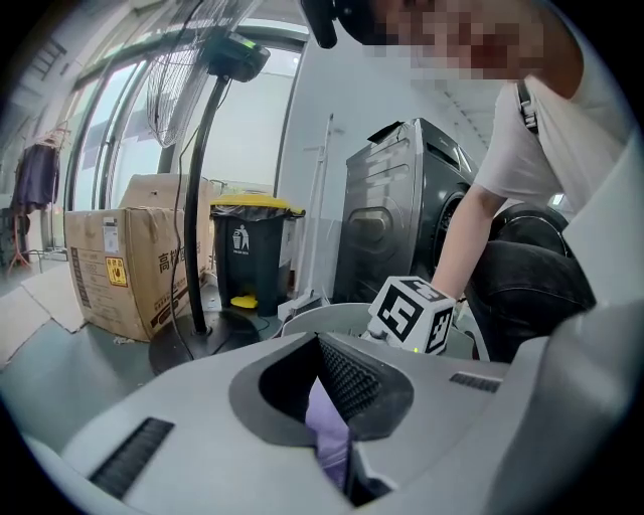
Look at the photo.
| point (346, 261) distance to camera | 750 millimetres |
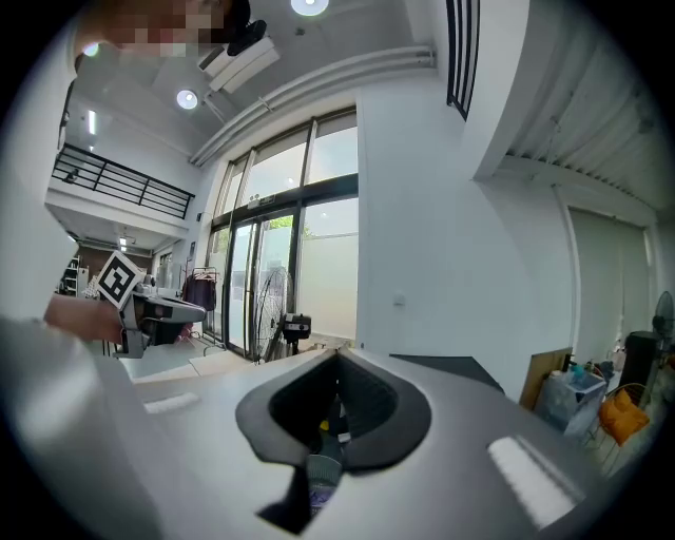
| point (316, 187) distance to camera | 1990 millimetres |
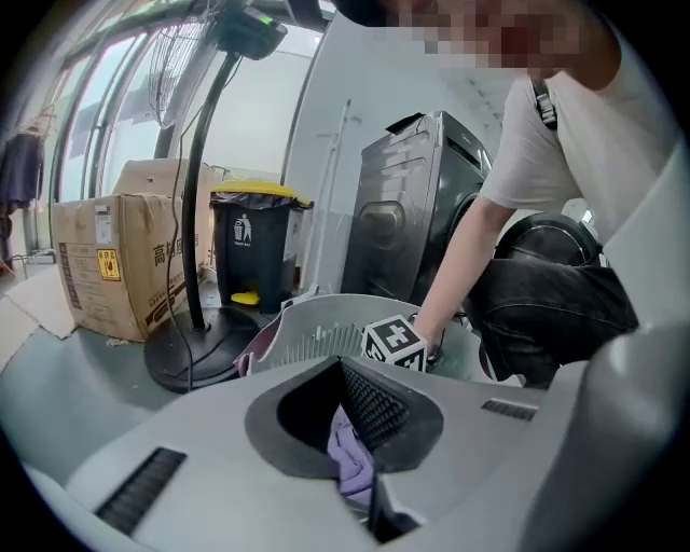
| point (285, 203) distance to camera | 523 millimetres |
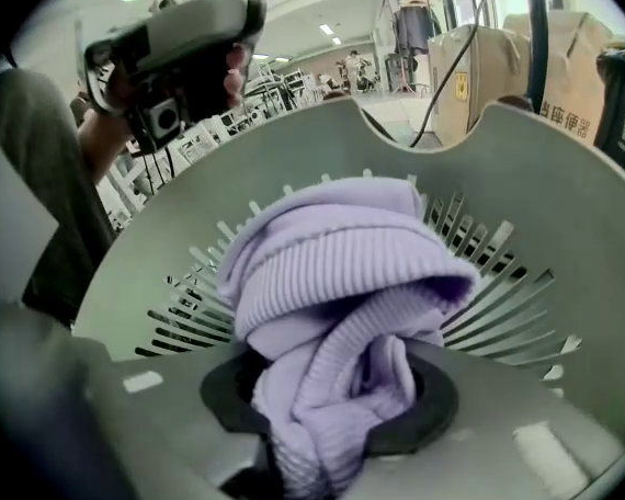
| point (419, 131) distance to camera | 682 millimetres |
